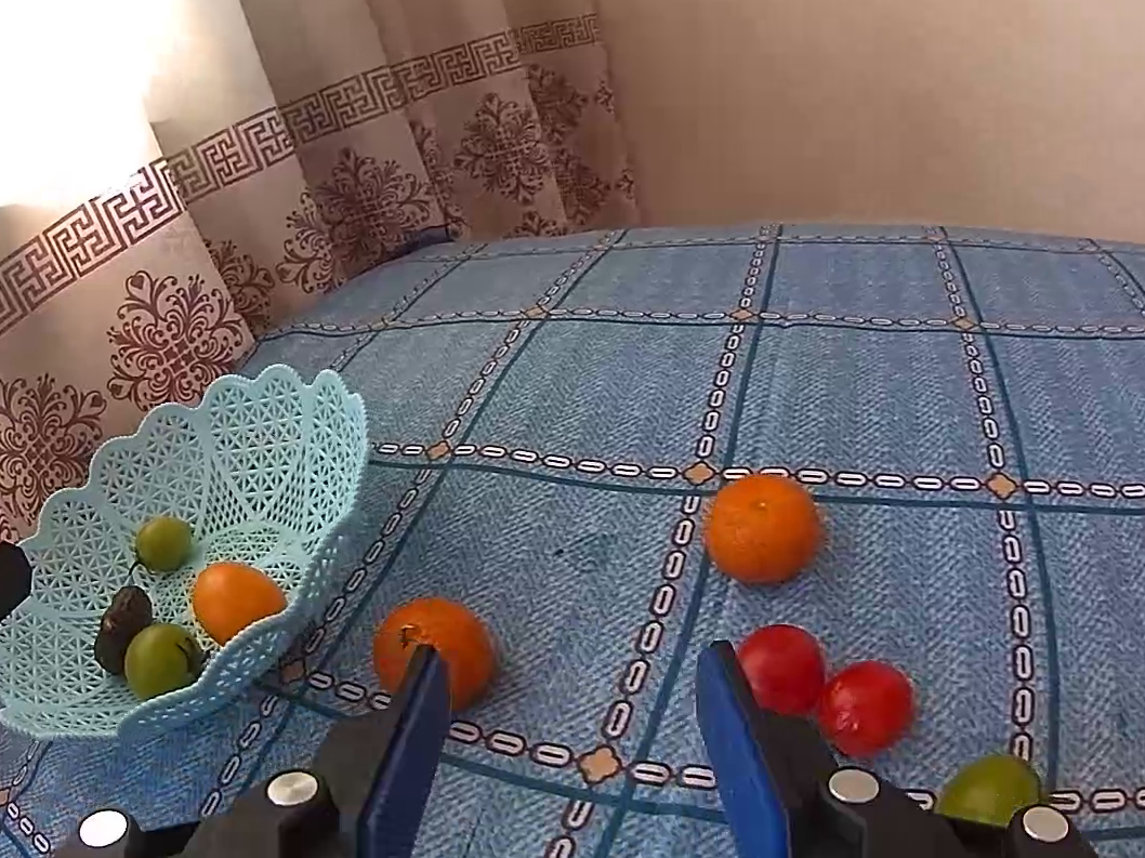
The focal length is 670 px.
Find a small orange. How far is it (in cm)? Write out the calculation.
Pixel: (437, 623)
Edge pixels: (376, 633), (494, 668)
Size in the image = √((494 - 376)² + (668 - 633)²) = 123 px
Real size ≈ 4.0 cm
Depth = focal length · real size / size in the image = 670 · 4.0 / 123 = 21.8 cm
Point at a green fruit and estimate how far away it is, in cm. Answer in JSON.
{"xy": [990, 789], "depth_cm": 12.9}
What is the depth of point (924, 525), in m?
0.23
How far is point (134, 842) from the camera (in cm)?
6.1
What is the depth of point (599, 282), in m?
0.43
